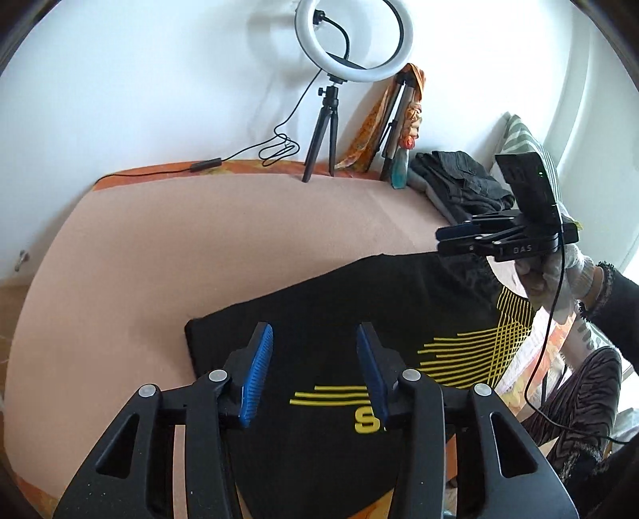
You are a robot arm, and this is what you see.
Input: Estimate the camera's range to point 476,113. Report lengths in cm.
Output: 48.5 centimetres from the camera.
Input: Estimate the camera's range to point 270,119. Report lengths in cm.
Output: 45.7 centimetres from the camera.
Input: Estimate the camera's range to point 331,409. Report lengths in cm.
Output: 17.2 centimetres from the camera.
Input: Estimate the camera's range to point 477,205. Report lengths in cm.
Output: 45.1 centimetres from the camera.
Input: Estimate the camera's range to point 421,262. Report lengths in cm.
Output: 32.5 centimetres from the camera.
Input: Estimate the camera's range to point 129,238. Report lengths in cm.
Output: 25.9 centimetres from the camera.
